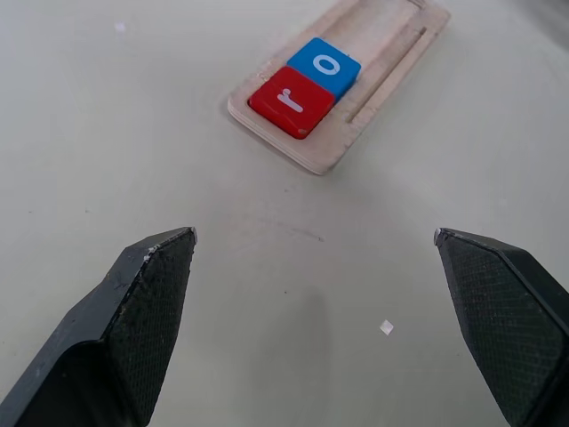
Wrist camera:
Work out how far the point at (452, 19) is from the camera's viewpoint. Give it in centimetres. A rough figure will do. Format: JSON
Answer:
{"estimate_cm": 23}
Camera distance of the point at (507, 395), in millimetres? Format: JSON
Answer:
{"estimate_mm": 70}
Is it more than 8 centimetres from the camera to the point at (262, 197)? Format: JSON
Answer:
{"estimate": true}
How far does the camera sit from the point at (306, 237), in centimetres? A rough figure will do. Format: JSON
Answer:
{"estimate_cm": 15}
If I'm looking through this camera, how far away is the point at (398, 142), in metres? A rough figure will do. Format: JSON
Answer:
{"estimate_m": 0.18}
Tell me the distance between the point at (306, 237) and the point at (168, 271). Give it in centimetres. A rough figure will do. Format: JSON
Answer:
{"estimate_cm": 8}
